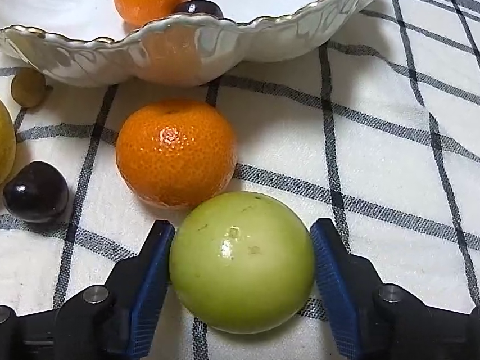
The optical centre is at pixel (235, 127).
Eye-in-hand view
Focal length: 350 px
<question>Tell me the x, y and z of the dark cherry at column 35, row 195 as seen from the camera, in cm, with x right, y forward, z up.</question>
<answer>(-8.3, 12.2, -2.5)</answer>
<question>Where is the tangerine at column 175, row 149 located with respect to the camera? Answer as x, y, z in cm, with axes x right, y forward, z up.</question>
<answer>(-2.2, 12.1, -0.5)</answer>
